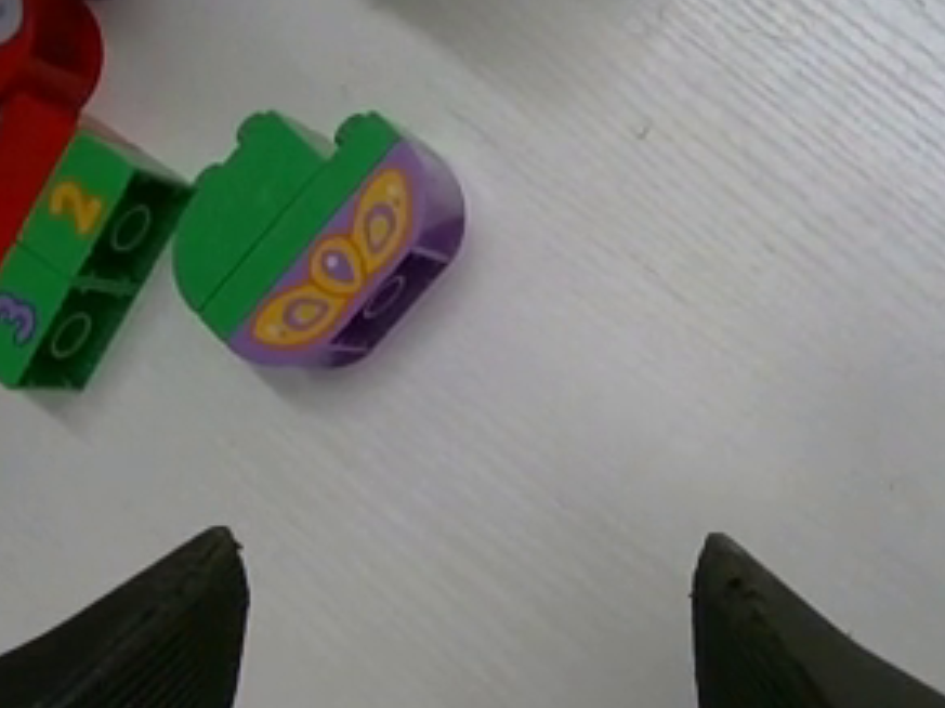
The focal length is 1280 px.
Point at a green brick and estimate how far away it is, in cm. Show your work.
Pixel: (43, 323)
Edges: (14, 385), (67, 278)
Size in pixels = √((67 - 14)² + (385 - 278)²) = 119 px
Real size ≈ 3.0 cm
Distance from the camera = focal length · real size / size in pixels = 1280 · 3.0 / 119 = 32.3 cm
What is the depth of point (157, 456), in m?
0.336
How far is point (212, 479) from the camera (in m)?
0.332
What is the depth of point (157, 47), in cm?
33.5
